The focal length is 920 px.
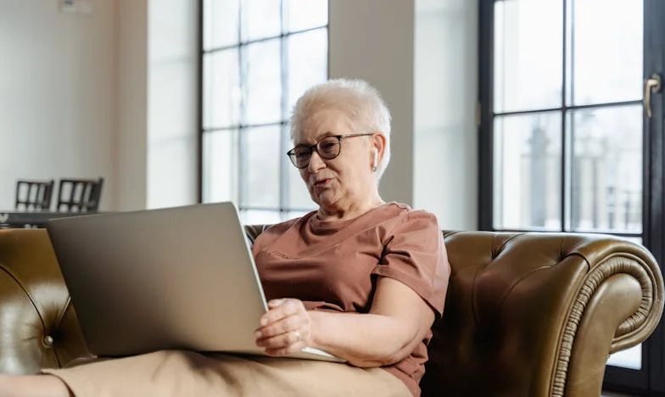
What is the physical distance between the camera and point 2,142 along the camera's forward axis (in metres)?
6.64

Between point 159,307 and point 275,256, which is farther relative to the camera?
point 275,256

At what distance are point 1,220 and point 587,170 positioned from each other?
2660mm

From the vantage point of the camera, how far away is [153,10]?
20.7 ft

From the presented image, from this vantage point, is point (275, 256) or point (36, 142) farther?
point (36, 142)

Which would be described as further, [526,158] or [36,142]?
[36,142]

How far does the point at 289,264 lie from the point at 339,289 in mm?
152

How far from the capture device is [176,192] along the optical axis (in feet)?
20.7

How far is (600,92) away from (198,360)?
102 inches

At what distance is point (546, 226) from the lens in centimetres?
389

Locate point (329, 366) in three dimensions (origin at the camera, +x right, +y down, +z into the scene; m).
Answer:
(-0.01, 0.30, 1.62)

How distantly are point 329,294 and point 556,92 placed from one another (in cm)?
235

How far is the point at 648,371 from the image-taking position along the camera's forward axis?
11.6ft

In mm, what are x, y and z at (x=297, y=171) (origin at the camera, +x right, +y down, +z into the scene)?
(-205, -156, 5340)

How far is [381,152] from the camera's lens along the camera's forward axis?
2.04 meters

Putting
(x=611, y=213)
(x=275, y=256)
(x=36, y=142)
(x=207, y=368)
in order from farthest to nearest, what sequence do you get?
(x=36, y=142)
(x=611, y=213)
(x=275, y=256)
(x=207, y=368)

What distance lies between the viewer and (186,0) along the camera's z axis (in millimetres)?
6383

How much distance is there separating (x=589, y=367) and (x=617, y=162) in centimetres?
217

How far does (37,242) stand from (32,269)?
8cm

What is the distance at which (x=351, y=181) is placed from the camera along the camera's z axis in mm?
1980

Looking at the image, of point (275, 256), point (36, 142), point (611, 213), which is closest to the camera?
point (275, 256)

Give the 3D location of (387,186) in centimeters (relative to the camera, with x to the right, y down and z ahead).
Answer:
(25, -6, 422)

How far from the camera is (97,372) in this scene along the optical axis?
1478 mm
